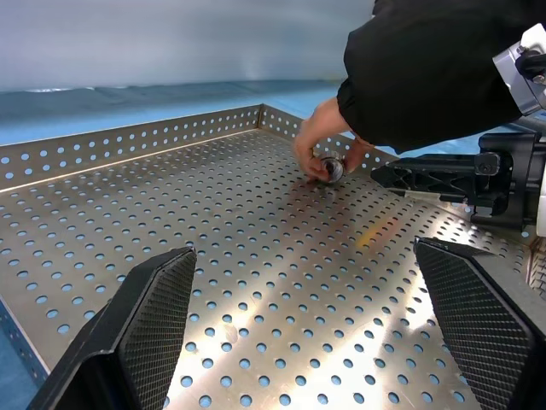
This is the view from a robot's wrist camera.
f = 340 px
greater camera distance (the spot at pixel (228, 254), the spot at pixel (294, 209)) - the spot at pixel (294, 209)
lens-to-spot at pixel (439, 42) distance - 21.8 cm
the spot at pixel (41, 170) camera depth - 30.2 cm
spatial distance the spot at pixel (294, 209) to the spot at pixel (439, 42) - 18.5 cm
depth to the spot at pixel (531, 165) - 20.6 cm
